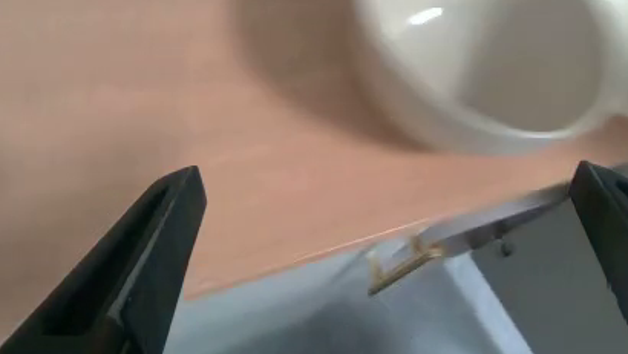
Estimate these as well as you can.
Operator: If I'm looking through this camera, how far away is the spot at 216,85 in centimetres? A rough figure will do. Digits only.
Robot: 25
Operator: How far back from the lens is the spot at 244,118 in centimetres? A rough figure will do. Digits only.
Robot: 25
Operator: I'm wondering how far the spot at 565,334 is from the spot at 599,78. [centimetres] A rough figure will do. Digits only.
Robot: 73
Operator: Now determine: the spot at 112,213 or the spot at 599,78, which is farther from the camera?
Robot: spot at 599,78
